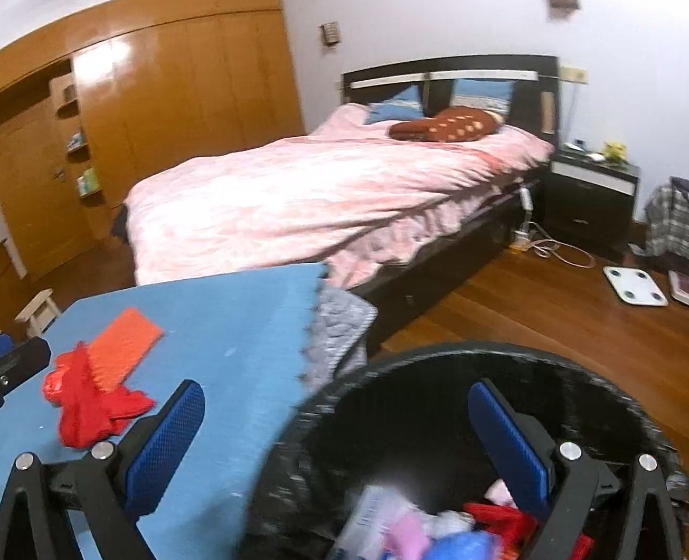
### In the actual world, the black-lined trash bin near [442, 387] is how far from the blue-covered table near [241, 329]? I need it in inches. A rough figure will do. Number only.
10

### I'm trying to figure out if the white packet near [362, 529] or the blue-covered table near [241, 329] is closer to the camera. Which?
white packet

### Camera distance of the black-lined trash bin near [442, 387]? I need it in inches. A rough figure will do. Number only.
11

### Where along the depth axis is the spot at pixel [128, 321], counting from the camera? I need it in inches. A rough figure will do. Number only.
14

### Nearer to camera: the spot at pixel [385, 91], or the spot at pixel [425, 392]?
spot at pixel [425, 392]

